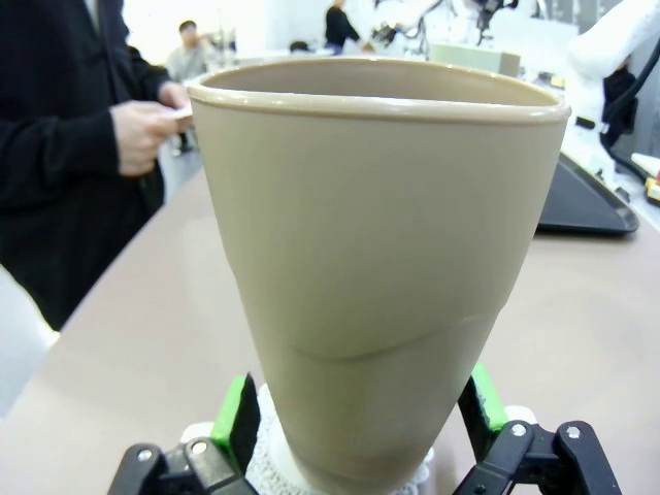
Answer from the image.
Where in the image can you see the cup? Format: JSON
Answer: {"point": [371, 258]}
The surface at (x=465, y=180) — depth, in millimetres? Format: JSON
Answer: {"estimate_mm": 49}
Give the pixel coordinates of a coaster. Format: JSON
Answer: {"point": [269, 466]}
